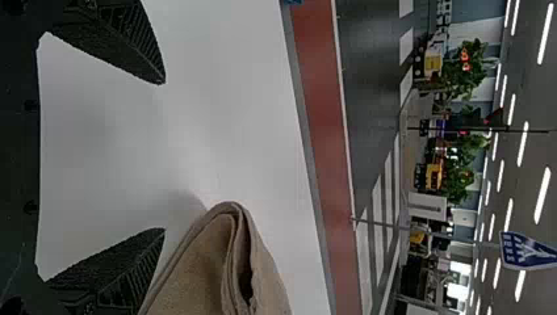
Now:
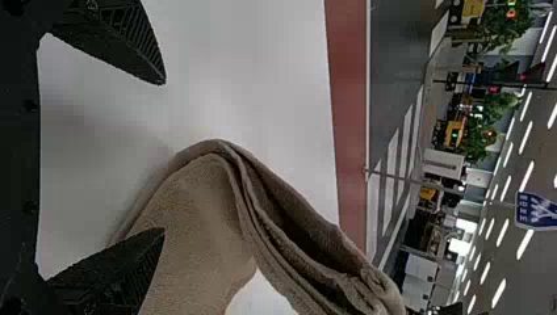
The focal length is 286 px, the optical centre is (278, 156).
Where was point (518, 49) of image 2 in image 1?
[477, 96]
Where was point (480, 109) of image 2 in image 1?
[454, 151]
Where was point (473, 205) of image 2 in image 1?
[464, 246]
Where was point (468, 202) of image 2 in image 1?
[458, 243]
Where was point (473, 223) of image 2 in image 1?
[467, 265]
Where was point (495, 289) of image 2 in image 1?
out of view
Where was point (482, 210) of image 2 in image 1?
[474, 251]
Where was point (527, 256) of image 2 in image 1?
[525, 298]
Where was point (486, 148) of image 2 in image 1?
[466, 188]
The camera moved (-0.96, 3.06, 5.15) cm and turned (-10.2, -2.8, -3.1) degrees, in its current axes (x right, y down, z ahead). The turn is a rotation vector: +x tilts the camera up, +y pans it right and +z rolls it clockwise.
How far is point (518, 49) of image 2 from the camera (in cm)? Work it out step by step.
Same point in image 1: (477, 96)
Lens distortion: small
Without the rotation = (477, 96) rotated by (10.2, 2.8, 3.1) degrees = (515, 49)
Disparity in x = 515 - 518 = -3 px, too small to triangulate
Depth by eye ~ 811.8 cm
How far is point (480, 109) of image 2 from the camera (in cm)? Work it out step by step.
Same point in image 1: (454, 151)
Lens distortion: small
Without the rotation = (454, 151) rotated by (10.2, 2.8, 3.1) degrees = (478, 109)
Disparity in x = 478 - 480 = -2 px, too small to triangulate
Depth by eye ~ 888.5 cm
